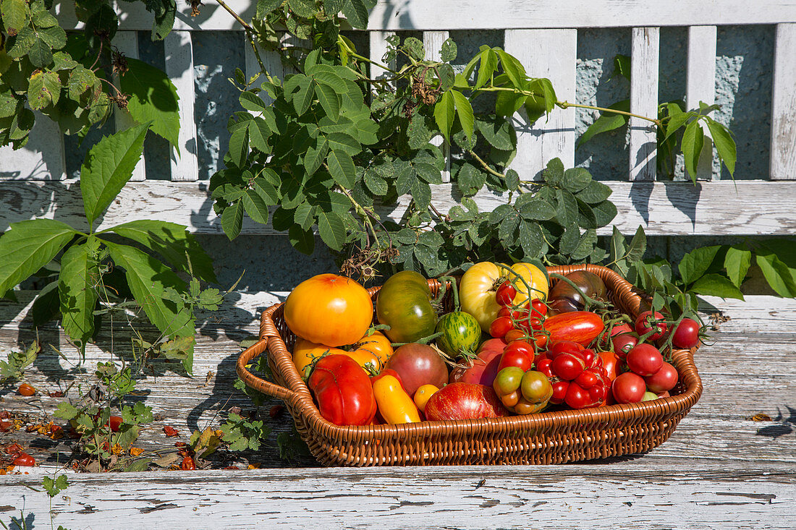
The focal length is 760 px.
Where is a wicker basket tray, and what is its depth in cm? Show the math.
Location: (479, 434)
Endpoints: (240, 377), (683, 414)
Size in pixels = √((683 - 240)² + (414 - 377)²) = 445 px
Real size ≈ 38.5 cm
Distance = focal length × real size / size in pixels = 760 × 38.5 / 445 = 65.8 cm
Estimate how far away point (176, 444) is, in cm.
74.6
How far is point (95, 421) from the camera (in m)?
0.73
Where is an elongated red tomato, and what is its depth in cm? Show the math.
Location: (342, 390)
Endpoints: (320, 358), (365, 424)
Size in pixels = √((365 - 320)² + (424 - 358)²) = 80 px
Real size ≈ 6.9 cm
Distance = focal length × real size / size in pixels = 760 × 6.9 / 80 = 65.5 cm
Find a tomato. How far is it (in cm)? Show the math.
Location: (488, 285)
Endpoints: (459, 299), (546, 276)
Size in pixels = √((546 - 459)² + (299 - 276)²) = 90 px
Real size ≈ 9.7 cm
Distance = focal length × real size / size in pixels = 760 × 9.7 / 90 = 81.9 cm
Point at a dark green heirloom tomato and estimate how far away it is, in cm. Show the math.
Location: (406, 307)
Endpoints: (400, 271), (412, 341)
Size in pixels = √((412 - 400)² + (341 - 271)²) = 71 px
Real size ≈ 7.4 cm
Distance = focal length × real size / size in pixels = 760 × 7.4 / 71 = 79.2 cm
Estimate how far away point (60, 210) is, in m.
0.97
